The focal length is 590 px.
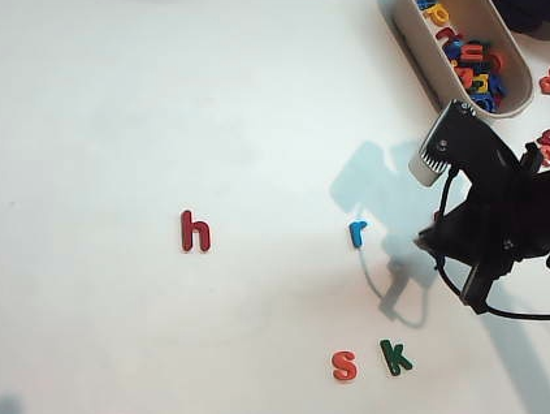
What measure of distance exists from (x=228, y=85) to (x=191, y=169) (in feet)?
0.299

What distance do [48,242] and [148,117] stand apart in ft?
0.418

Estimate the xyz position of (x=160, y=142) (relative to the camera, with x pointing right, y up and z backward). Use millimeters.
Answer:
(-91, 51, -487)

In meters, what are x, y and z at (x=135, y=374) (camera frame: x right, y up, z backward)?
(-0.096, -0.116, -0.418)

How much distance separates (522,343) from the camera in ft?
1.813

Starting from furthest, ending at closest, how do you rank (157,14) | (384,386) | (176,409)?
(157,14), (384,386), (176,409)

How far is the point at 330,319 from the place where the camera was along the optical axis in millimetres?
487

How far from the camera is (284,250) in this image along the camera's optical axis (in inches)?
19.45

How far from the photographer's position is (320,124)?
0.554 metres

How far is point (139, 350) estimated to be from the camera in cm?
42.4

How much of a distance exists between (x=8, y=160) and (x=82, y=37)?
0.121 m

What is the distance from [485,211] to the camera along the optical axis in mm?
426

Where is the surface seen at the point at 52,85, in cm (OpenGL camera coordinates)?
(-16.6, 9.1, -47.1)

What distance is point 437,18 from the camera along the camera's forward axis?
655 millimetres

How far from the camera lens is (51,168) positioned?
0.449 m

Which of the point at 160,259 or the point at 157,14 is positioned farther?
the point at 157,14

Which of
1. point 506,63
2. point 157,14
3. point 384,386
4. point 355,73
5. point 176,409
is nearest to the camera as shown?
point 176,409

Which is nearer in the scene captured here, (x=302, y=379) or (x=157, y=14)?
(x=302, y=379)

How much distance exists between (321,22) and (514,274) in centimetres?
32.0

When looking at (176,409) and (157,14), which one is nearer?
(176,409)

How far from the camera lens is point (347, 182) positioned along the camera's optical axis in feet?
1.782

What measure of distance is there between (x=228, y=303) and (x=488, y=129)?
0.237m

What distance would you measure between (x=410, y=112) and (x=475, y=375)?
26.8 centimetres
